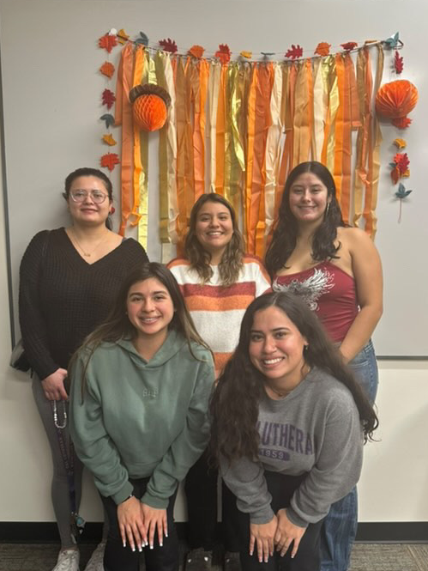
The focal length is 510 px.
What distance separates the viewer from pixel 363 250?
1.89 m

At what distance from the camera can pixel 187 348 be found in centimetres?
166

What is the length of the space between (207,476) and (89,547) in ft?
2.30

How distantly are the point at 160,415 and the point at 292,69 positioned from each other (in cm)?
143

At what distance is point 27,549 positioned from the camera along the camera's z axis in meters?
2.25

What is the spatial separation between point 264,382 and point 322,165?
2.80 feet

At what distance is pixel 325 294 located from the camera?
1860mm

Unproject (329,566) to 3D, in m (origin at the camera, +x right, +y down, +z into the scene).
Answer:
(0.45, 1.09, 1.93)

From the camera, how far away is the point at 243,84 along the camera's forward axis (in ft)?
6.82

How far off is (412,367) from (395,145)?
3.07 feet

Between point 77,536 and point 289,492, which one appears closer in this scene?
point 289,492

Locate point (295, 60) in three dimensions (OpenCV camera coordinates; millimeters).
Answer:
(327, -898, 2058)

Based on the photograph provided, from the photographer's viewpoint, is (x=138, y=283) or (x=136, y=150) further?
(x=136, y=150)

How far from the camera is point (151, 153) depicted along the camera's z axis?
6.98ft

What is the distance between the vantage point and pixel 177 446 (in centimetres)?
165

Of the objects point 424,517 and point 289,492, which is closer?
point 289,492

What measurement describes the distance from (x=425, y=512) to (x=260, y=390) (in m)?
1.27

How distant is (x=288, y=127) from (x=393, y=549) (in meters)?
1.87

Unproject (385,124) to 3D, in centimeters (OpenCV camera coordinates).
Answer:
(70, -65, 206)

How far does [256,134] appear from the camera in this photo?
2090 millimetres

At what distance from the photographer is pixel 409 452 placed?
2.21 metres
